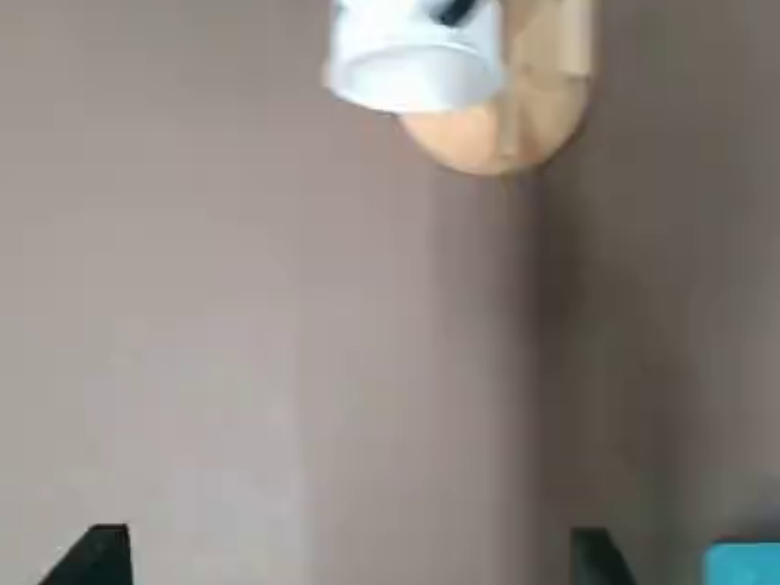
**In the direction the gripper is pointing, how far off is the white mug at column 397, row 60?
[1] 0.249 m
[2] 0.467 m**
[1] 0.249 m

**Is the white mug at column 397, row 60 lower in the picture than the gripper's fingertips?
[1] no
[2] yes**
[1] no

